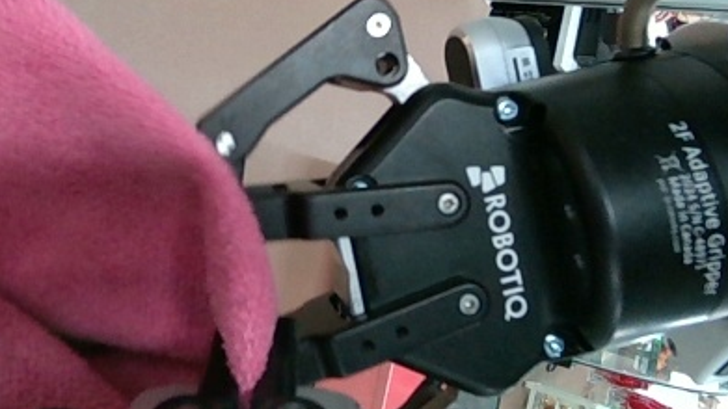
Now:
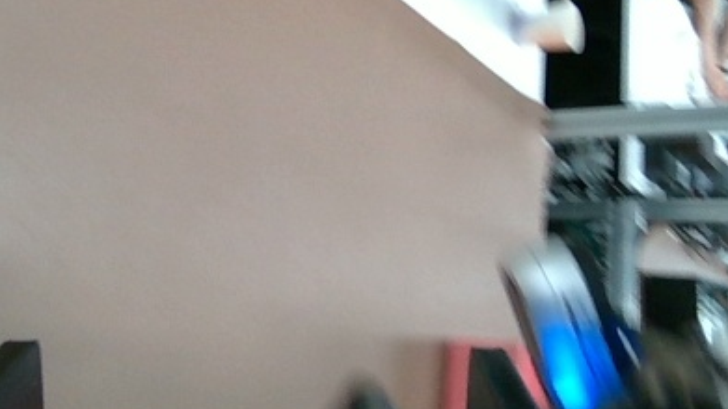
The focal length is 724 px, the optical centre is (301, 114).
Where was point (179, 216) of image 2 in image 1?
out of view
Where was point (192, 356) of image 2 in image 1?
hidden
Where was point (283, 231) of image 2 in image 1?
[202, 17]
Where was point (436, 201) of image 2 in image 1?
hidden
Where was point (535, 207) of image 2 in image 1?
hidden
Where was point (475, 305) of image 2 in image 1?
hidden
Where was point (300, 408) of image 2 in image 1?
hidden
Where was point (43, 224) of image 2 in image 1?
out of view
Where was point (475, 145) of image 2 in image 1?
out of view
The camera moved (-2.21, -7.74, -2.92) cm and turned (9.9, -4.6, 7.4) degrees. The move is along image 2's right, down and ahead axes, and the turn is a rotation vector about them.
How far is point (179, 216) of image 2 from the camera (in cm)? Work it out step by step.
In image 1: out of view, so can't triangulate
Depth by eye ≈ 59.0 cm
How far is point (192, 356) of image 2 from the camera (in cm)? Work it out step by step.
In image 1: hidden, so can't triangulate
Depth by eye ≈ 59.0 cm
